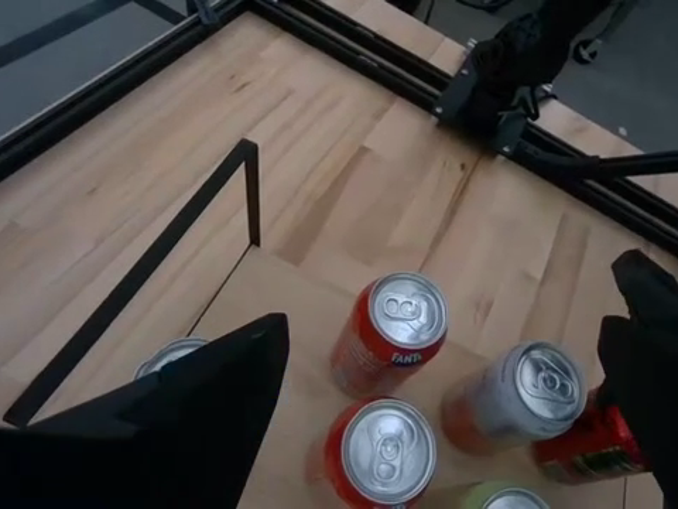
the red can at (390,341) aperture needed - 6 cm.
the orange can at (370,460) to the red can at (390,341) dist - 7 cm.
